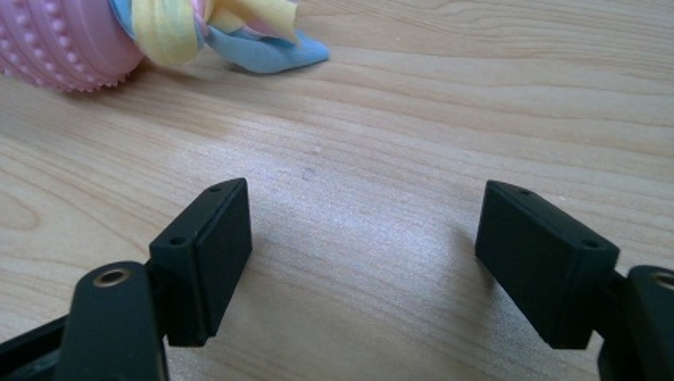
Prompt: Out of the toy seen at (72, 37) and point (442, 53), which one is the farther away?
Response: It's point (442, 53).

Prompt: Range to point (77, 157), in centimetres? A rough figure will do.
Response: The depth is 12 cm.

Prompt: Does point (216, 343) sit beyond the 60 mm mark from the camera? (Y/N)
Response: Y

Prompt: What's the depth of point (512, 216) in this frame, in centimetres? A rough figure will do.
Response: I'd say 8 cm.

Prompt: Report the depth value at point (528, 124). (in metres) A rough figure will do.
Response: The camera is 0.12 m from point (528, 124).

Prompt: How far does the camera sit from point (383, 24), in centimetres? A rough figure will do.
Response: Roughly 15 cm.

